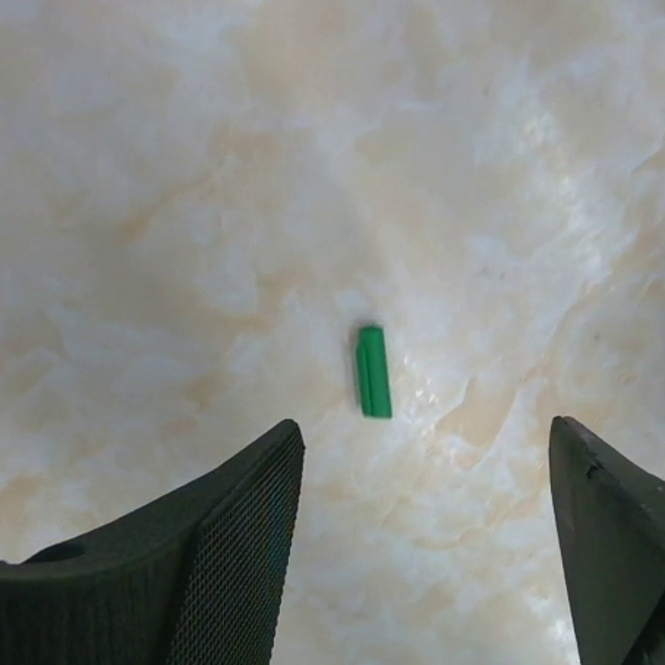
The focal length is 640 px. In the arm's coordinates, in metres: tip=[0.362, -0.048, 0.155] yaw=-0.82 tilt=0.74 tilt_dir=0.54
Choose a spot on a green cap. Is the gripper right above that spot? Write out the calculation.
Green cap: at (375, 371)
Where the gripper would land: (370, 353)
Error right in the picture ~ 0.002 m
Error up in the picture ~ -0.008 m
Picture right, in the arm's axes = (cos(yaw), sin(yaw)) = (cos(-0.82), sin(-0.82)) = (0.682, -0.731)
Picture up, in the arm's axes = (-sin(yaw), cos(yaw)) = (0.731, 0.682)
Move = error right * picture right + error up * picture up = 0.002 * (0.682, -0.731) + (-0.008) * (0.731, 0.682) = (-0.004, -0.007) m
Target = tip + move = (0.362, -0.048) + (-0.004, -0.007) = (0.358, -0.055) m
Length of the move = sqrt((-0.004)**2 + (-0.007)**2) = 0.008 m
Lined up (within 0.02 m)? 0.008 < 0.02, so yes
